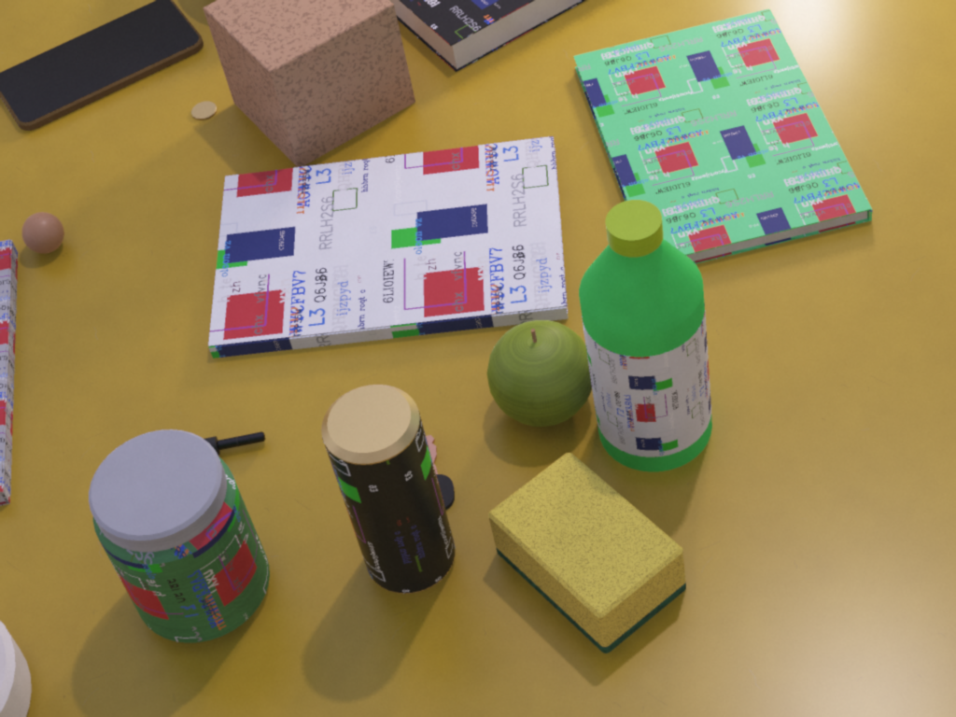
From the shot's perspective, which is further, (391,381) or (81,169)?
(81,169)

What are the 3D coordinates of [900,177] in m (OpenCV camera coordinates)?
(0.282, -0.120, 1.172)

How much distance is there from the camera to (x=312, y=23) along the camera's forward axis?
1.219 meters

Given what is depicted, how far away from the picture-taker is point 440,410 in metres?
1.099

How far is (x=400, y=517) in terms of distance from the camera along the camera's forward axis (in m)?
0.954

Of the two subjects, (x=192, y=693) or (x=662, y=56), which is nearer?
(x=192, y=693)

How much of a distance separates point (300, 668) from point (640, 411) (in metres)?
0.242

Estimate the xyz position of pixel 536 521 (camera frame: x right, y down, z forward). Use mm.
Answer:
(33, 91, 985)

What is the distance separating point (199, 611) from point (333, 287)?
268 mm

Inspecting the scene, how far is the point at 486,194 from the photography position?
120.0 centimetres

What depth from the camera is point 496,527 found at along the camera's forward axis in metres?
0.995

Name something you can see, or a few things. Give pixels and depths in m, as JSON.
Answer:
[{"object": "can", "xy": [389, 487], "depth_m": 0.933}]

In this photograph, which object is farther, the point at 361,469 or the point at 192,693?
the point at 192,693

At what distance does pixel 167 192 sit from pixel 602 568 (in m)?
0.482

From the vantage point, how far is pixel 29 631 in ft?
3.397

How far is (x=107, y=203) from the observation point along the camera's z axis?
126.7cm

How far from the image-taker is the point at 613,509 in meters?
0.983

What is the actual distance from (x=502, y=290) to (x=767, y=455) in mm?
211
